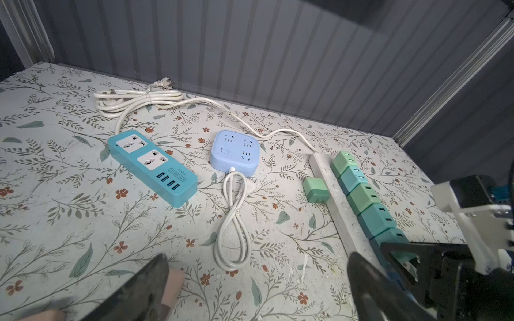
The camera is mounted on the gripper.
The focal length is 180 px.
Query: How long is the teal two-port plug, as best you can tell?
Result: About 16.4 cm
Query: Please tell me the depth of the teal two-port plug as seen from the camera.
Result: About 28.2 cm
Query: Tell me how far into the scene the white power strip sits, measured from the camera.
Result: About 30.7 cm
